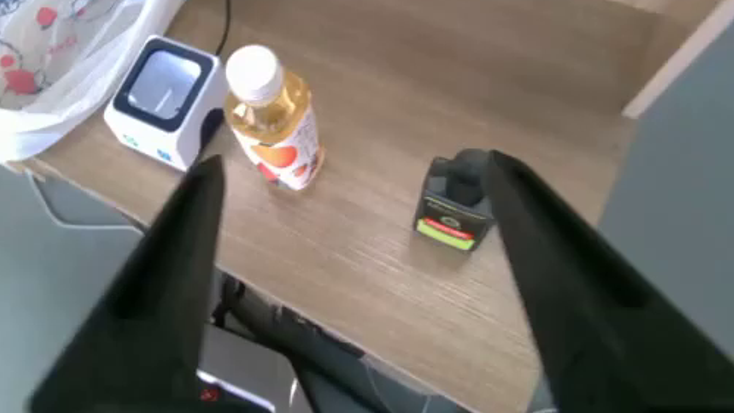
Question: What is the 3D position of the bottle relative to the camera, given as x, y, z in centimeters with axes x right, y down, z forward?
Answer: [-3.4, -6.1, 36.0]

